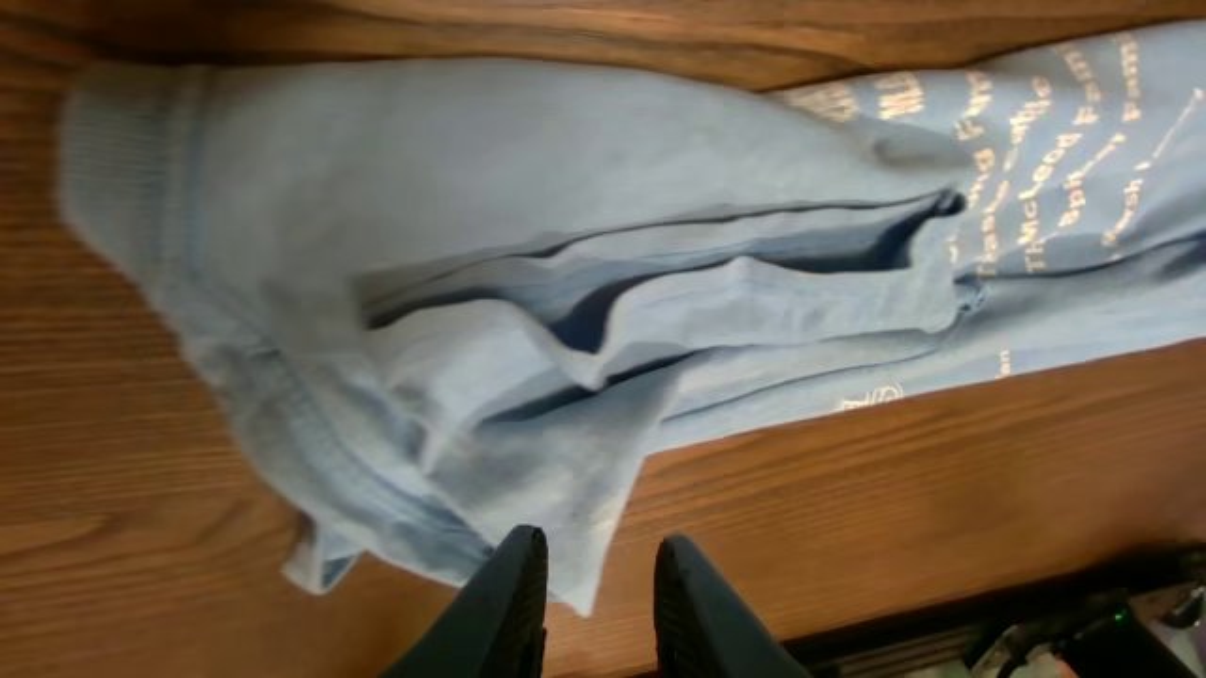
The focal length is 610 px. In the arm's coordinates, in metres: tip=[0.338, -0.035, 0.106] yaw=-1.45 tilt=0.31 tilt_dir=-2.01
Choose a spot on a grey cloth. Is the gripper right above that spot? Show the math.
Grey cloth: at (509, 274)
Spot straight below the gripper: (513, 270)
Offset right in the image ≈ -0.001 m
Offset up in the image ≈ -0.002 m
Image right, in the arm's axes = (cos(yaw), sin(yaw)) = (cos(-1.45), sin(-1.45)) = (0.121, -0.993)
Image up, in the arm's axes = (-sin(yaw), cos(yaw)) = (0.993, 0.121)
Move = offset right · image right + offset up · image up = -0.001 · (0.121, -0.993) + (-0.002) · (0.993, 0.121) = (-0.002, 0.001) m
Goal = tip + move = (0.338, -0.035) + (-0.002, 0.001) = (0.336, -0.034) m
Distance to move = √((-0.002)² + 0.001²) = 0.002 m
Lined up (within 0.02 m)? 0.002 < 0.02, so yes
